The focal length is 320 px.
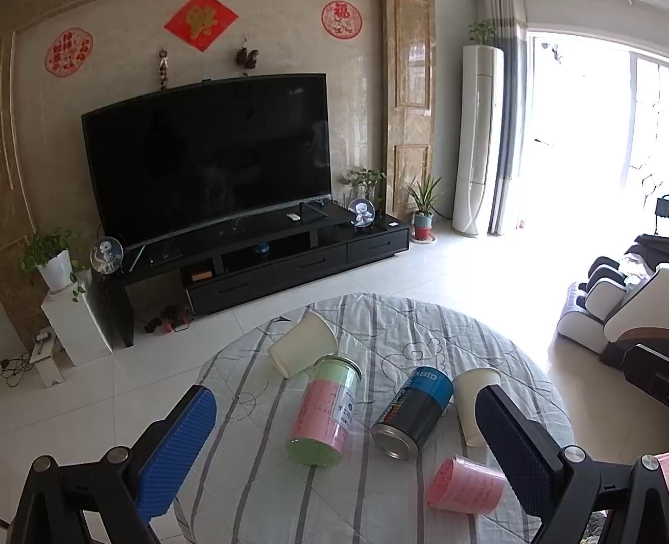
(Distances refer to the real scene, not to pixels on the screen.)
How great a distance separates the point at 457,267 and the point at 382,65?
1608 millimetres

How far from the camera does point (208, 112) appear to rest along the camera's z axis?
1.442m

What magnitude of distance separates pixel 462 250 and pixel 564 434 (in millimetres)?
2236

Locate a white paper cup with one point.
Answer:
[473, 395]

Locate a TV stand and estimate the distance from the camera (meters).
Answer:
(269, 267), 1.792 meters

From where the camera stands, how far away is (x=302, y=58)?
1695 mm

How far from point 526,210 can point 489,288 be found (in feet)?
5.115

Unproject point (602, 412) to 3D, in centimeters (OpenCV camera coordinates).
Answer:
(127.8, 63.6, 97.3)

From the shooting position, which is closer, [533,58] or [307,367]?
[307,367]

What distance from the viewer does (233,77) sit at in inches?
61.21

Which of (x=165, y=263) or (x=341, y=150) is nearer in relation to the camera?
(x=165, y=263)

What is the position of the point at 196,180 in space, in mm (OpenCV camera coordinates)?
(-762, -519, 1583)

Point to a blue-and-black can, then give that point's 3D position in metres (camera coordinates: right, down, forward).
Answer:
(414,413), at (0.092, 0.160, 0.325)

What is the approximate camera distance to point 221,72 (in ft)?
4.946

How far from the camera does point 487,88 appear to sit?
6.613 feet

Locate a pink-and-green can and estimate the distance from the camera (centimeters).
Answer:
(324, 410), 32.8 centimeters

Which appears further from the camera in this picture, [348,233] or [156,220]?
[348,233]

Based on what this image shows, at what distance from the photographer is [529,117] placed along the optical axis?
7.230 feet

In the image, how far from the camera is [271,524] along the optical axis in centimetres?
25.3

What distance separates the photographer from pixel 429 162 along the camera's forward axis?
2.483 m

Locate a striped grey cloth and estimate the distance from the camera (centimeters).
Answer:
[381,538], 23.7 centimeters

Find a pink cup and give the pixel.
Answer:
(467,485)

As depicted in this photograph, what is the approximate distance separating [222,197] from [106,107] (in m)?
0.884
